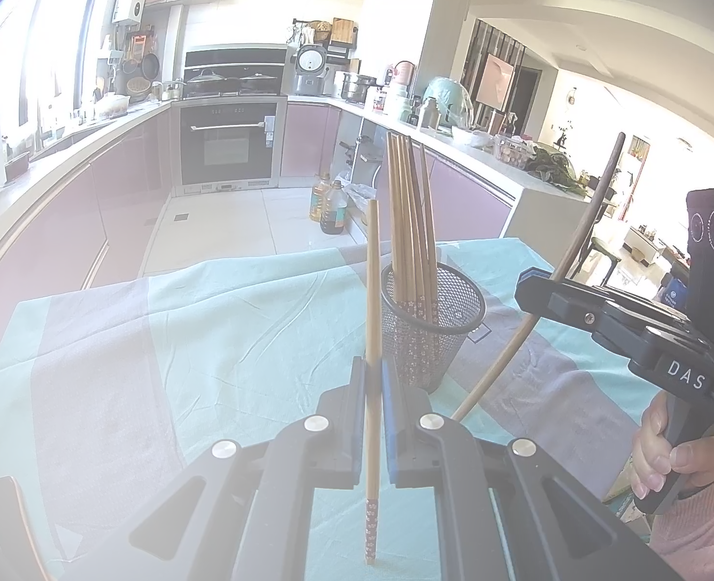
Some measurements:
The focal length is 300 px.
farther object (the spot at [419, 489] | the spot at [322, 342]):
the spot at [322, 342]
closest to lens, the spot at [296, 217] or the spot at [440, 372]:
the spot at [440, 372]
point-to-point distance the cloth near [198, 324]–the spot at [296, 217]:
189.2 centimetres
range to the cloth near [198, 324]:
26.7 centimetres
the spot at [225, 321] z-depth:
27.9 centimetres
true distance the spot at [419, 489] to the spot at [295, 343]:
17.2 centimetres
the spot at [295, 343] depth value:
28.1 centimetres
